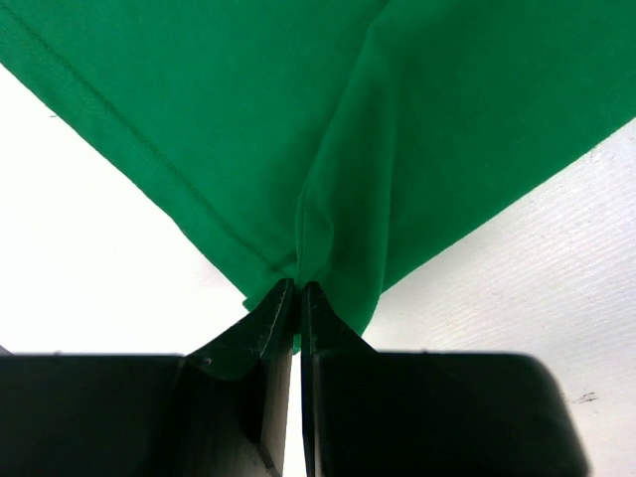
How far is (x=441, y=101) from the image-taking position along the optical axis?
0.430ft

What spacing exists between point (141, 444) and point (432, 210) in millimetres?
137

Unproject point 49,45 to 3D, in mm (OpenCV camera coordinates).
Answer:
(-103, -78, 149)

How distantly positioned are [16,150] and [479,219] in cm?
20.5

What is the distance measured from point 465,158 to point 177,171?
11.6 centimetres

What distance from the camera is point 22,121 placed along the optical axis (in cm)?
16.8

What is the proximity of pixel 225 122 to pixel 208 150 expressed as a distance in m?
0.014

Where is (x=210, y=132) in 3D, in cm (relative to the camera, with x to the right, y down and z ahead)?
(-4.2, -4.5, 15.5)

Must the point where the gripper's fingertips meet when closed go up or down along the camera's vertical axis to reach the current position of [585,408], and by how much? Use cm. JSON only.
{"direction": "down", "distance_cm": 6.5}

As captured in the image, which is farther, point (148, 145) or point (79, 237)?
point (79, 237)

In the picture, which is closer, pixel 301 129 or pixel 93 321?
pixel 301 129

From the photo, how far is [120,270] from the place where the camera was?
203mm

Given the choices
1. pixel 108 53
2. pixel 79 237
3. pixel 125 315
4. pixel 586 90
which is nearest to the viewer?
pixel 586 90

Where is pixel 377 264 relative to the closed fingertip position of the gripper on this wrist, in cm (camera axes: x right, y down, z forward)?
(3.1, -0.9, 0.9)

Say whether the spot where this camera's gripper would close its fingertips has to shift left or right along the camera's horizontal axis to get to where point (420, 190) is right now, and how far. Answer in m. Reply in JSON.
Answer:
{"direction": "right", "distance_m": 0.046}

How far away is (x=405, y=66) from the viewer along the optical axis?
0.419 ft

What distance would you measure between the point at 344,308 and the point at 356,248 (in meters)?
0.026

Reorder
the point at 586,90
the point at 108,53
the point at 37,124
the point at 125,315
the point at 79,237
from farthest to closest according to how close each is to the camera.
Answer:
the point at 125,315
the point at 79,237
the point at 37,124
the point at 108,53
the point at 586,90

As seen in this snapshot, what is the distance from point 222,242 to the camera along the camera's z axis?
179 millimetres

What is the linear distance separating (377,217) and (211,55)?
86mm

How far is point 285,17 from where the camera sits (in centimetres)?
12.9

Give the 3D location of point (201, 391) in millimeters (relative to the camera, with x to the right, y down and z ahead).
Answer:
(-10, 13, 33)

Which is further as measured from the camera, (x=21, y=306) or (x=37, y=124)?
(x=21, y=306)

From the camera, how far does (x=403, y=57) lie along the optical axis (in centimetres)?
12.6

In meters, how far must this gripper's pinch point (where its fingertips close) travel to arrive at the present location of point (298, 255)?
0.018

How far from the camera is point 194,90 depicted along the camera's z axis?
0.485 ft

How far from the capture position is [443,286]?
0.559 ft
